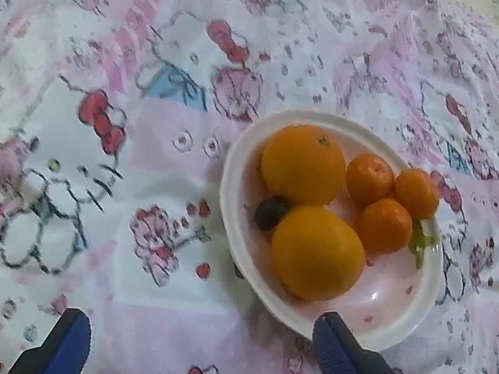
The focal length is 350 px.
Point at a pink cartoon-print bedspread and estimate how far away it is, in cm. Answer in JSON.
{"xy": [155, 13], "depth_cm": 29.3}
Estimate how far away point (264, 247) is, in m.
0.232
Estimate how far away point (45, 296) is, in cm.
17.4
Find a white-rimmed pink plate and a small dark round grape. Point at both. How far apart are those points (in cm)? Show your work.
White-rimmed pink plate: at (392, 296), depth ≈ 24.1 cm
Small dark round grape: at (272, 209), depth ≈ 23.2 cm
Gap across the image ≈ 12.2 cm
Depth gap = 24.1 − 23.2 = 0.9 cm
Straight-line distance = √(gap across the image² + depth gap²) = √(12.2² + 0.9²) = 12.2 cm
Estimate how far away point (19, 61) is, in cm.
23.2
